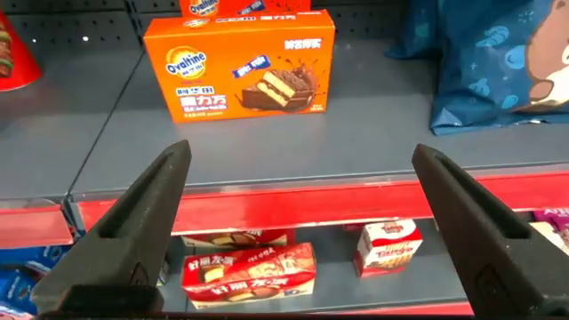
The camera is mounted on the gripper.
1. Work out how far the orange box seen at <240, 66> is from the camera's viewpoint. [mm] Reply in plain English.
The image puts the orange box seen at <240, 66> at a depth of 284 mm.
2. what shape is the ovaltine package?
a rectangular box
3. What's the range from the camera to the spot at pixel <248, 37> in mm? Reply in plain English.
The depth of the spot at pixel <248, 37> is 265 mm.
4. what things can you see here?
there are store shelves with snack boxes and packets, some blue packaging, and two dark gripper fingers.
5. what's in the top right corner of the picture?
a blue bag with a cartoon animal
6. Determine whether the blue bag seen at <498, 53> is located at a distance greater than 120 mm from the camera. True or false?
True.
